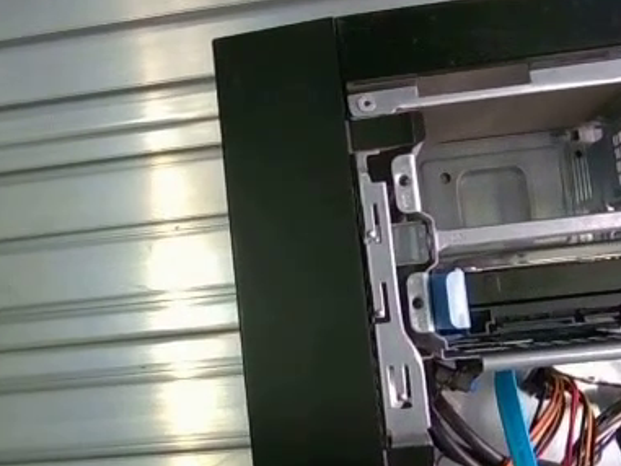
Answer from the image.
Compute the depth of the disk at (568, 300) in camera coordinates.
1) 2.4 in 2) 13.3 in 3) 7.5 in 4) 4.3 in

3

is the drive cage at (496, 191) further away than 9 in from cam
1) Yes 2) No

1

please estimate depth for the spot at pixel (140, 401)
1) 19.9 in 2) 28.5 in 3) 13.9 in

3

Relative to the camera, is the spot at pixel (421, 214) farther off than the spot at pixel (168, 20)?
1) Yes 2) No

2

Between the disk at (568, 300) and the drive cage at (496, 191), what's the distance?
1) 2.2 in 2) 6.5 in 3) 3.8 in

2

